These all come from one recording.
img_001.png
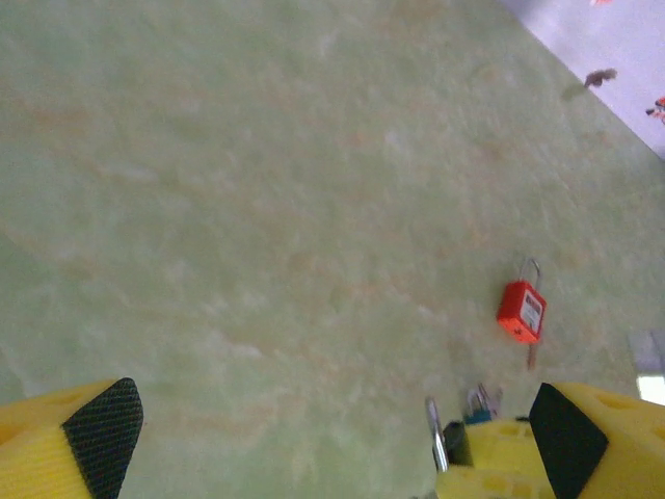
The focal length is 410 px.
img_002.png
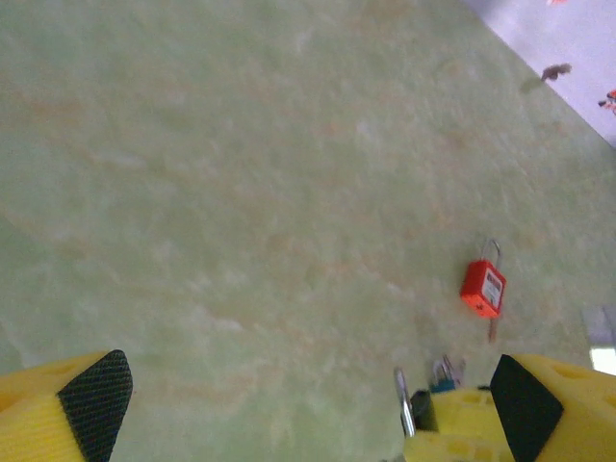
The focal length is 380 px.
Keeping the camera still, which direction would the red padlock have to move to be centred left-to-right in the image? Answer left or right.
left
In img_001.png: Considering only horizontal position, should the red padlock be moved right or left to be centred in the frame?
left
